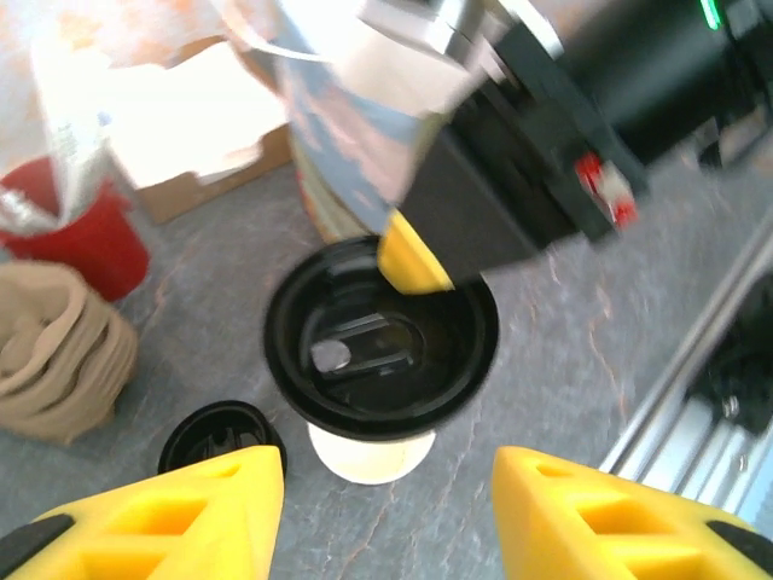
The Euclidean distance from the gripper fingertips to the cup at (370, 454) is 0.223 m.
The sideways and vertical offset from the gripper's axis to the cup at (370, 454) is 0.010 m to the left and 0.155 m down.
